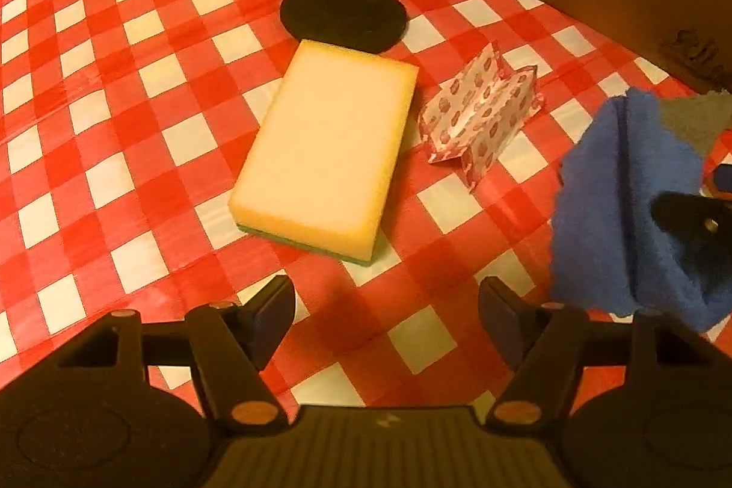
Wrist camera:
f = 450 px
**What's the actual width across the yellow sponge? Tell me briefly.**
About 0.069 metres.

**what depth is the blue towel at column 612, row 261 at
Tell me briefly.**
Somewhere near 0.223 metres.

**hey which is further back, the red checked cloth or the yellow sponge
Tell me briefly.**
The red checked cloth is more distant.

